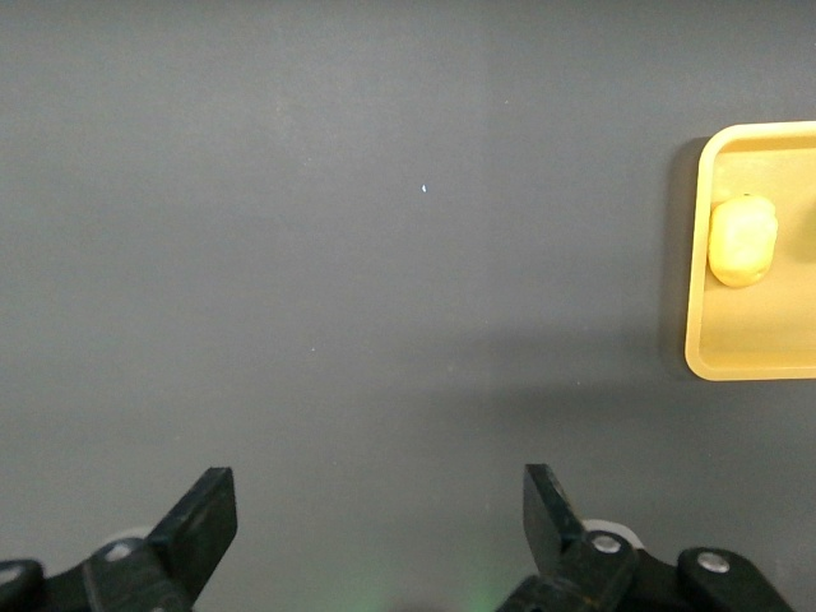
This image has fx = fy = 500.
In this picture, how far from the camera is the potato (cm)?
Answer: It's roughly 48.2 cm from the lens.
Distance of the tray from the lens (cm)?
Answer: Somewhere near 51.3 cm.
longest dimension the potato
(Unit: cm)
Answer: I'd say 9.3 cm.
